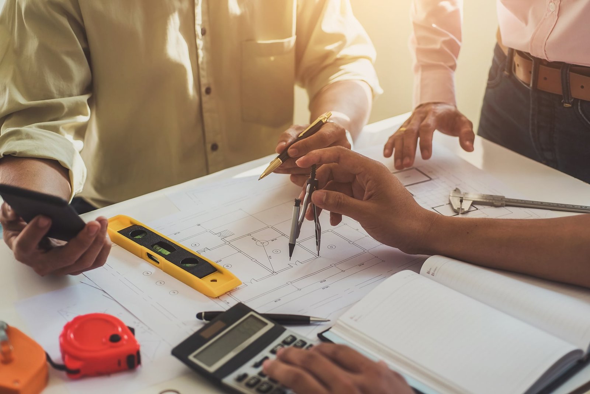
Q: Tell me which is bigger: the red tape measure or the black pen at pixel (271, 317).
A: The black pen.
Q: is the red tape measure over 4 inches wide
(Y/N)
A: N.
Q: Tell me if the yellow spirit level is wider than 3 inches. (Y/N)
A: N.
